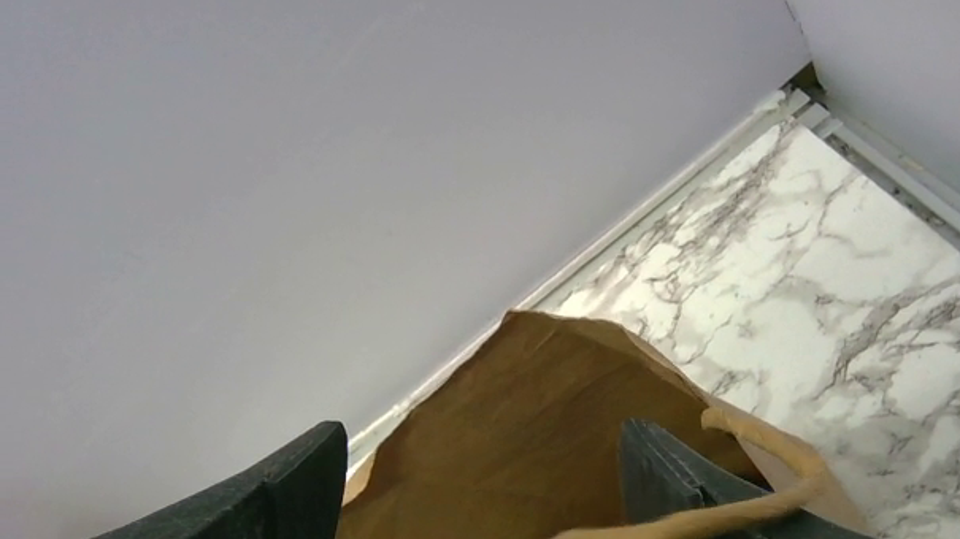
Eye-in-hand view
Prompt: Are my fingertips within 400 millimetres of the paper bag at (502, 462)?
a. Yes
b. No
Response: a.

